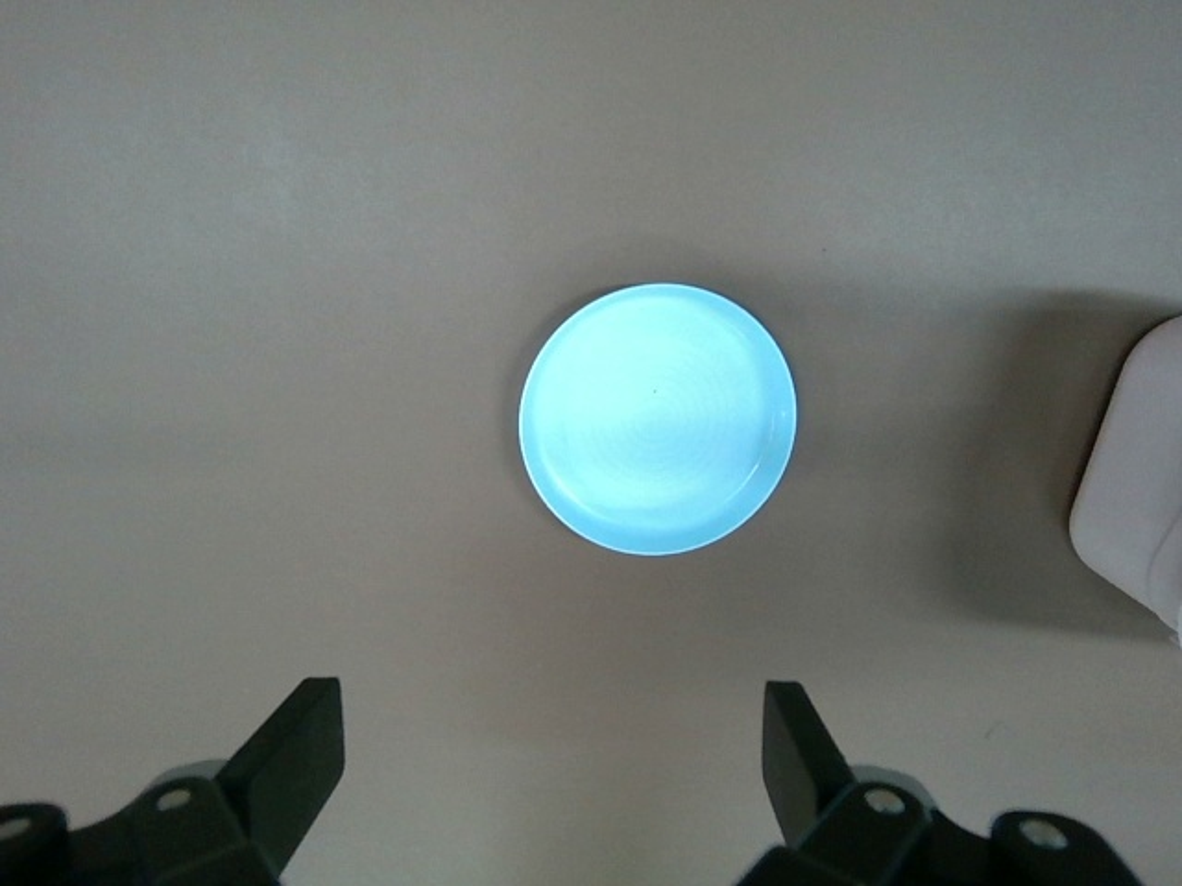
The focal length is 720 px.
* **estimated width of the blue plate:** 18.7cm
* **distance between the box @ (1136, 480) and the blue plate @ (658, 418):** 31.2cm
